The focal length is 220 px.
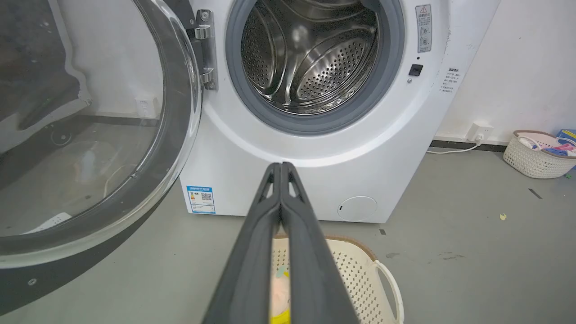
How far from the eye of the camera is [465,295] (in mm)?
547

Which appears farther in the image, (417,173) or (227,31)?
(417,173)

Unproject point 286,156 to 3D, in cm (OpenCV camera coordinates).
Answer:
(0.4, -0.2, 54.7)

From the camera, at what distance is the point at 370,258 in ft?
1.481

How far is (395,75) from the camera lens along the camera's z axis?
44.1 cm

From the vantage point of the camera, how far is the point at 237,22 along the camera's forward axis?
385mm

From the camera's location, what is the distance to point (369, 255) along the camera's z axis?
0.456 m

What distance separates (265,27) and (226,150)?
1.454 feet

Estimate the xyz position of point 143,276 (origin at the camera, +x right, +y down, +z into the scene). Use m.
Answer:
(-0.344, 0.292, 0.525)

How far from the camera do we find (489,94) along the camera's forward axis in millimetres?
986

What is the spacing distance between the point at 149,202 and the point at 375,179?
0.505 meters

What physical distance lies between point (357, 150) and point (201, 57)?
1.271 ft

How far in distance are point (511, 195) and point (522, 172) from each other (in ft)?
0.884

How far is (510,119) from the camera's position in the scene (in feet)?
3.472

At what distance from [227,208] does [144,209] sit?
381 mm

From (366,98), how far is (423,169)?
2.332ft

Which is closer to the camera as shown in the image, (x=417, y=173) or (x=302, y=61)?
(x=302, y=61)

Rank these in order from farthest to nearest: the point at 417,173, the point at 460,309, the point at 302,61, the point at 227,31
1. the point at 417,173
2. the point at 302,61
3. the point at 460,309
4. the point at 227,31

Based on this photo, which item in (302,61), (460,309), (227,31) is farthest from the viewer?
(302,61)

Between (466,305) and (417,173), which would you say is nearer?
(466,305)

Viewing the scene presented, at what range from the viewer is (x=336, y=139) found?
20.55 inches

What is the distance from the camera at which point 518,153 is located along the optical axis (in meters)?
1.020

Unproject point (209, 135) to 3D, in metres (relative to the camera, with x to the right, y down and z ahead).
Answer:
(-0.169, -0.049, 0.494)
